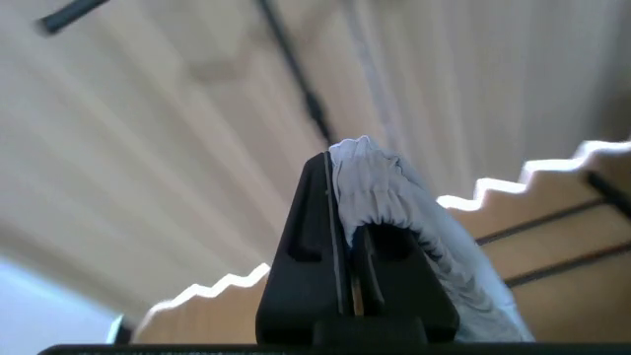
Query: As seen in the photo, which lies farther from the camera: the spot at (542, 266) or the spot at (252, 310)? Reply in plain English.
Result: Looks like the spot at (252, 310).
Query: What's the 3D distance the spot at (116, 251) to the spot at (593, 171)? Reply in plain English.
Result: It's about 169.9 cm.
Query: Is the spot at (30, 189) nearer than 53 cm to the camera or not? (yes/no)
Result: No.
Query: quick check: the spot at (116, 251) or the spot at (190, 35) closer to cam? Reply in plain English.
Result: The spot at (190, 35) is nearer the lens.
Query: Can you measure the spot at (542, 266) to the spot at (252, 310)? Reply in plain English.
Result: My estimate is 103.1 cm.
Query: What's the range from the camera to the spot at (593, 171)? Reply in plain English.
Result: 107.5 cm, roughly.
